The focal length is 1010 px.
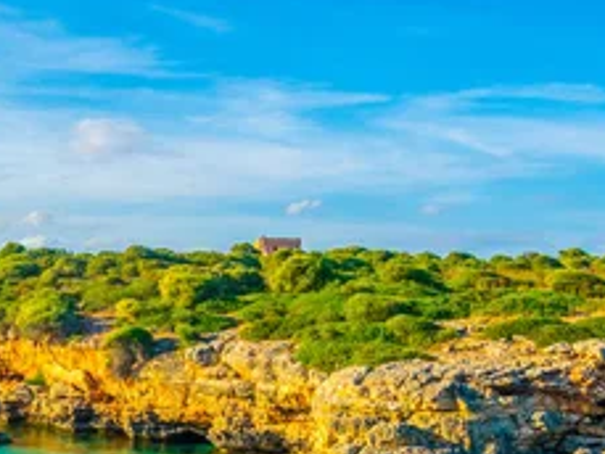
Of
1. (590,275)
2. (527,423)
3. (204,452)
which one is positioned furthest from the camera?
(590,275)

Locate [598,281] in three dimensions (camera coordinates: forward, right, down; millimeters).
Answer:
(64127, 17485, 3470)

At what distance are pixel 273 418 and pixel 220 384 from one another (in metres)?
4.03

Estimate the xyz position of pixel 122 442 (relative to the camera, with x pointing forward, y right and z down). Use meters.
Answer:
(58.73, -10.65, 12.86)

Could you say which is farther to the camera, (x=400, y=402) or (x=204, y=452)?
(x=204, y=452)

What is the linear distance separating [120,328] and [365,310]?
16216 mm

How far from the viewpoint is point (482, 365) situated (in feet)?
153

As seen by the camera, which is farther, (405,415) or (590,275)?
(590,275)

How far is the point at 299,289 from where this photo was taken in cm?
7233

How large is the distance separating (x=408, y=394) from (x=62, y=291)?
123ft

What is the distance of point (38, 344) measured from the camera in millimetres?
66076

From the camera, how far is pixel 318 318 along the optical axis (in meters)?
58.6

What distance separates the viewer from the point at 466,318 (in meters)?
56.2

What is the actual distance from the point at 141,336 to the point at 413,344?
18.2m

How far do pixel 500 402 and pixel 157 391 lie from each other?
22.0 metres

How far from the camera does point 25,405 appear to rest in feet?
216

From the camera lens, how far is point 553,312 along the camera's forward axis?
54.8 meters

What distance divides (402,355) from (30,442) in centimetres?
2300

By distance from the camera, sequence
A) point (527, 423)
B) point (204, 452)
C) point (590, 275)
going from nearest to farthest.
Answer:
point (527, 423) → point (204, 452) → point (590, 275)

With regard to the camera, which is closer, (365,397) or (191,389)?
(365,397)

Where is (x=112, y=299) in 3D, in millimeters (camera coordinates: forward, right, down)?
(71383, -13600, 5176)

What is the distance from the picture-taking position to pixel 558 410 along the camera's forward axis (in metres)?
45.6

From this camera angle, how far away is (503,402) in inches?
1799
